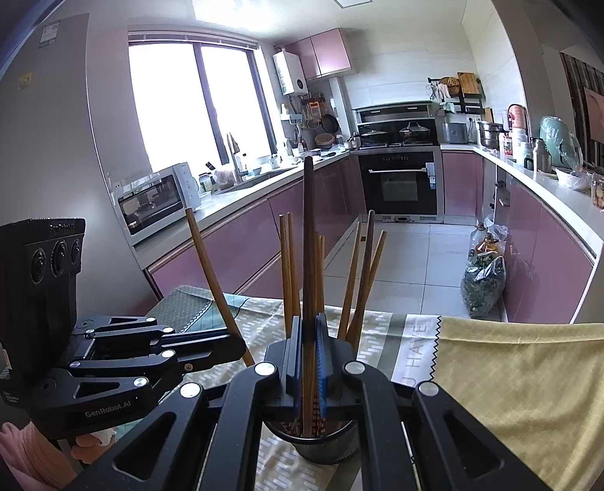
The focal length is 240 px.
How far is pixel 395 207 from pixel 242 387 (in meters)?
2.477

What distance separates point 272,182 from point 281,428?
1.254m

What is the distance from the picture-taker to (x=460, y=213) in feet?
6.409

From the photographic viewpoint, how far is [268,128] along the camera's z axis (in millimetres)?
2282

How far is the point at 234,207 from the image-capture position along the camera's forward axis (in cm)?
104.0

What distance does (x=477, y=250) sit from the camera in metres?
1.196

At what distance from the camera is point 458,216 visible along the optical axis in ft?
6.476

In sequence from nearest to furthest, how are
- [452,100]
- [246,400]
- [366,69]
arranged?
[246,400], [452,100], [366,69]

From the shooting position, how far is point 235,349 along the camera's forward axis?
126 millimetres

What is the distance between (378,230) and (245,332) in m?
2.117

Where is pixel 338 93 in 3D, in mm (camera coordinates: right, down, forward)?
(420, -1801, 2386)

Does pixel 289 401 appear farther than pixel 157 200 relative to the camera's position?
No

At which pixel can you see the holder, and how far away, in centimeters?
(318,448), 14.4 centimeters

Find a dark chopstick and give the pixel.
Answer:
(307, 237)

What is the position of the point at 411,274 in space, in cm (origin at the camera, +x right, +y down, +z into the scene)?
(77.4, 19.2, 155.6)

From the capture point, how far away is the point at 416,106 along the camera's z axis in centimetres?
203.9

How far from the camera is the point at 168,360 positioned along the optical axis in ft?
0.320

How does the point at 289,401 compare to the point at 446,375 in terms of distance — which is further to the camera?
the point at 446,375

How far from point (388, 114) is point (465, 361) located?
268.4 cm
